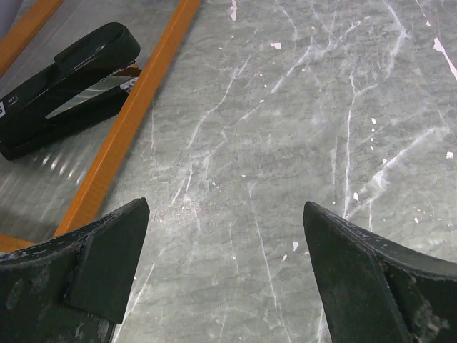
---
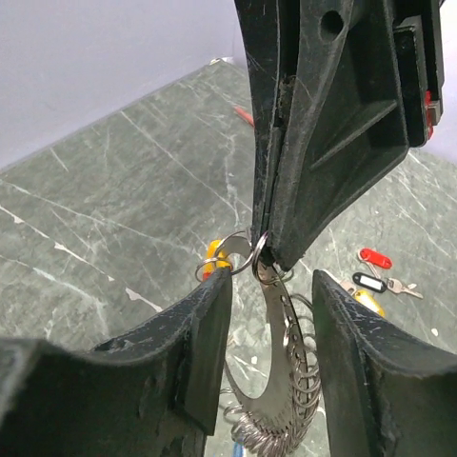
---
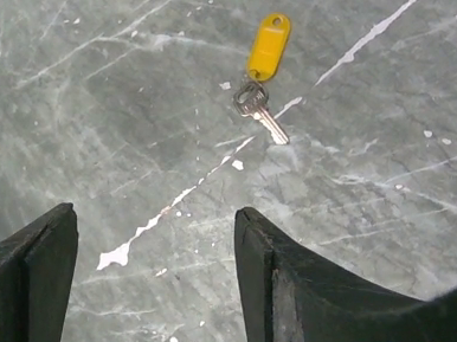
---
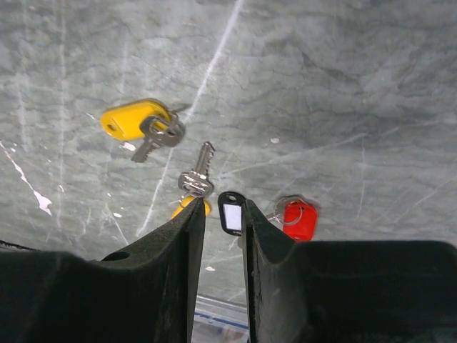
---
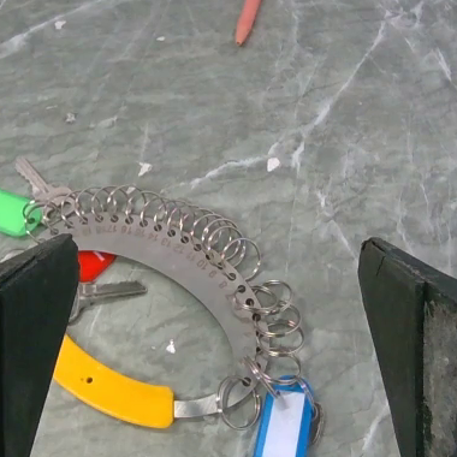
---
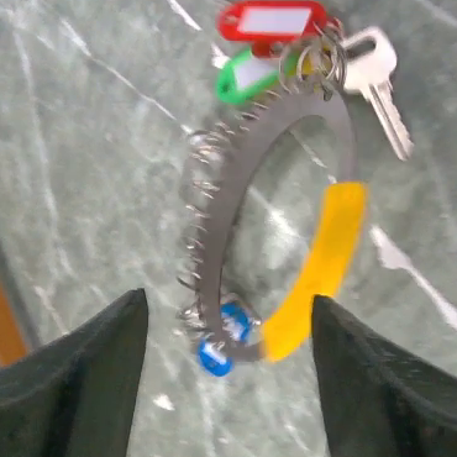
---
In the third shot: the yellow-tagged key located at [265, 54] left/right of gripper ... right
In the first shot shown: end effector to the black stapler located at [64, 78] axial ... 4.7 inches
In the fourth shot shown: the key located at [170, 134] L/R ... left
